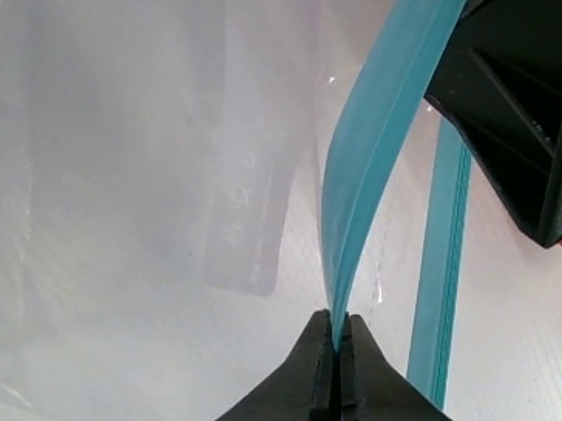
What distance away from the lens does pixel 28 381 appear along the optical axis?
26.5 cm

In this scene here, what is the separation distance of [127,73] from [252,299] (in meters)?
0.111

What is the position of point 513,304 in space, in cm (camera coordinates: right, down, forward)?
(12.8, 5.2, 31.6)

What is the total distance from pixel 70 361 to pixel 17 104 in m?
0.109

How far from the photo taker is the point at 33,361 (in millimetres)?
264

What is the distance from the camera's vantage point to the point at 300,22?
0.855 feet

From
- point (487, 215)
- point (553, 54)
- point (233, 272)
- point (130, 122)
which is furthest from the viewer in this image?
point (487, 215)

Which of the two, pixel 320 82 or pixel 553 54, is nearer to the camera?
pixel 553 54

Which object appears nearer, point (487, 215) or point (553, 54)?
point (553, 54)

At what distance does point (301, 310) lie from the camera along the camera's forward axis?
28.8cm

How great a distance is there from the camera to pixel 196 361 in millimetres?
281

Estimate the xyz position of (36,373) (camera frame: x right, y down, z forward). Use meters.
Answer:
(-0.104, 0.071, 0.265)

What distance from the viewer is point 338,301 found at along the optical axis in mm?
118

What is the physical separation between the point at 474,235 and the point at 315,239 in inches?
3.37

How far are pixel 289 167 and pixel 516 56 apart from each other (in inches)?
5.71

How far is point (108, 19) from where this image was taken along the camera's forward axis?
0.244m

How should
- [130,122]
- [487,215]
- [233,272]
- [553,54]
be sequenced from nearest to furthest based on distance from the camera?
[553,54] < [130,122] < [233,272] < [487,215]

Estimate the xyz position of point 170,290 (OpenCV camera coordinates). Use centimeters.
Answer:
(-4.8, 3.6, 27.1)

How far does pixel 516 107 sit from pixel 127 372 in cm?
20.9

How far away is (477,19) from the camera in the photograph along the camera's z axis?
14.4 centimetres

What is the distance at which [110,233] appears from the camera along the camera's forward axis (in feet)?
0.854

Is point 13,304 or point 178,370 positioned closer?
point 13,304
